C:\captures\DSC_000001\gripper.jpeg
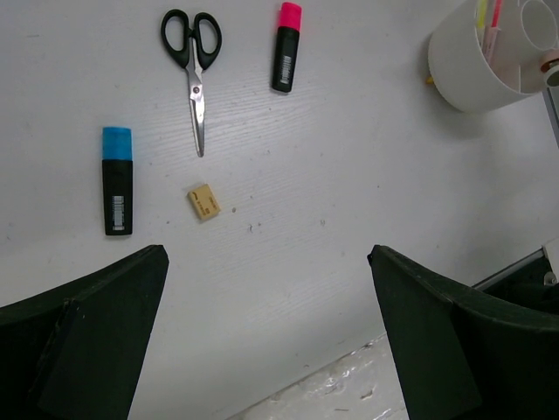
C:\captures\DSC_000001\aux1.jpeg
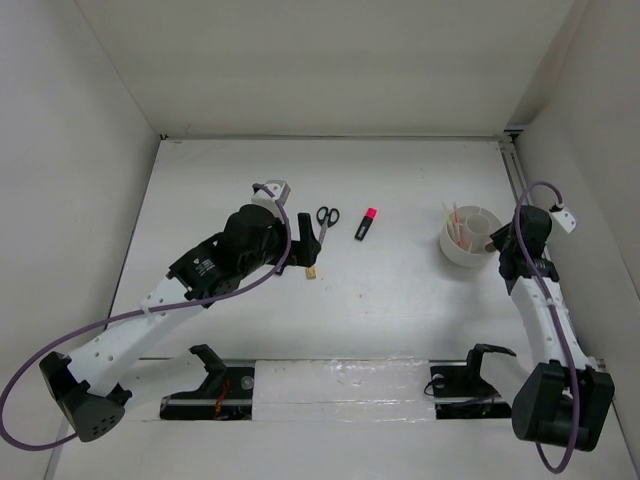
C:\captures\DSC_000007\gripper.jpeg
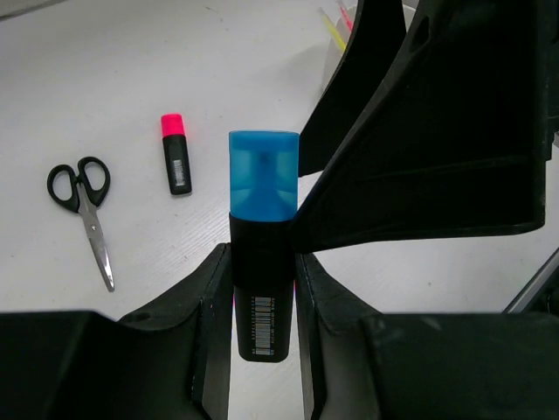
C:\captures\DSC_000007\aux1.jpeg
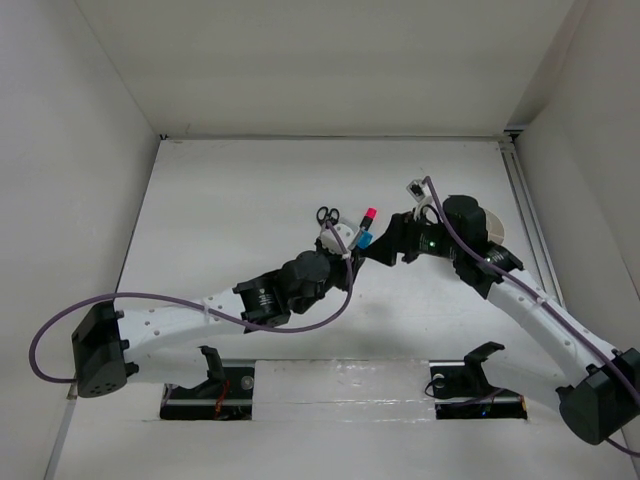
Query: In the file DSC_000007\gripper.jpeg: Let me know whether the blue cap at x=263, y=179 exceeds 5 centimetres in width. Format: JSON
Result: {"estimate": false}
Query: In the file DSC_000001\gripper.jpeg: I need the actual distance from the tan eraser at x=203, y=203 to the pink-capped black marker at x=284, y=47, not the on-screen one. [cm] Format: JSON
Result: {"estimate_cm": 20.5}
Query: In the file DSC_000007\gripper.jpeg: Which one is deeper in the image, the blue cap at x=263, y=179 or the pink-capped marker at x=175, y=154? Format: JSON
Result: {"estimate": "pink-capped marker"}
